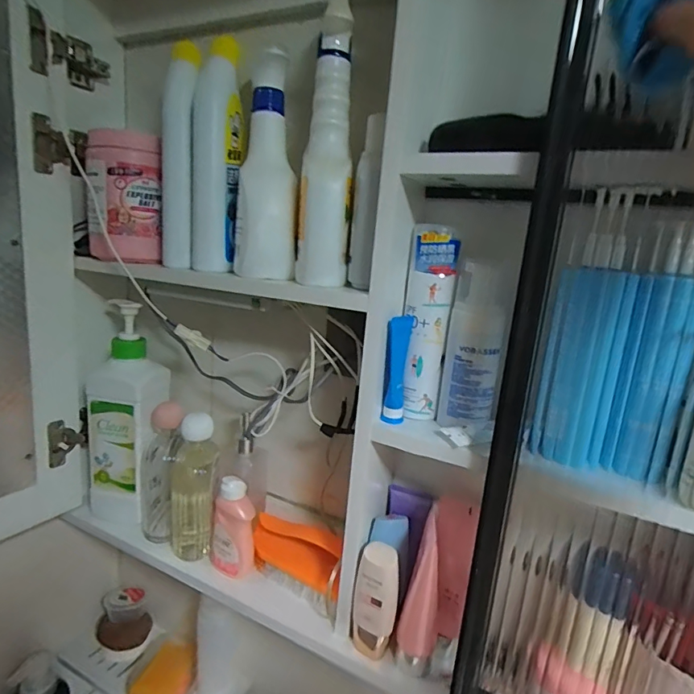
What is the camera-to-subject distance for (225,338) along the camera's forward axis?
578 mm

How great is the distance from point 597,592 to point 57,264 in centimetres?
65.4

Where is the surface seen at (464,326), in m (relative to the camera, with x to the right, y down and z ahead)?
(0.103, -0.018, 0.401)

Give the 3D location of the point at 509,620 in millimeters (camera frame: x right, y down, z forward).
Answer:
(158, 266, 445)

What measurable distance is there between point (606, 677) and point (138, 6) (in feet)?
2.990

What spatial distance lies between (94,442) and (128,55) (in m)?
0.508

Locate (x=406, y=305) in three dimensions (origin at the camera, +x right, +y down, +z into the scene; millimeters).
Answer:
(55, -38, 420)

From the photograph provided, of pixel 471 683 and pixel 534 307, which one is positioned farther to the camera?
pixel 471 683

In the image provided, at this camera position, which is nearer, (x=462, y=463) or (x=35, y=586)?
(x=462, y=463)

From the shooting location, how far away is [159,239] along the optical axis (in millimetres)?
523

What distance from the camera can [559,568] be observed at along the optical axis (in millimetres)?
417

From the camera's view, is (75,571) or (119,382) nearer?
(119,382)

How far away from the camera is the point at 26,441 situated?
1.763 feet

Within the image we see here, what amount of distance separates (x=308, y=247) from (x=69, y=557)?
601mm

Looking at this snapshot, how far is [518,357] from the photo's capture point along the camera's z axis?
333 mm

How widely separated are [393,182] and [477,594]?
339 millimetres

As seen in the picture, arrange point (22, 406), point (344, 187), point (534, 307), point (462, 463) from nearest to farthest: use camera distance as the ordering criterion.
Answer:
point (534, 307), point (462, 463), point (344, 187), point (22, 406)

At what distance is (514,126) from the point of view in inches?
15.63

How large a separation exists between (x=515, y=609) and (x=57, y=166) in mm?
680

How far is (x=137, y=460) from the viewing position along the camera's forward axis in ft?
1.857

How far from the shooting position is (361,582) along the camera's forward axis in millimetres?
431

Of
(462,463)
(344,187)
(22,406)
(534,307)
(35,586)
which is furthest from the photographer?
(35,586)

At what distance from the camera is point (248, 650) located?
611mm
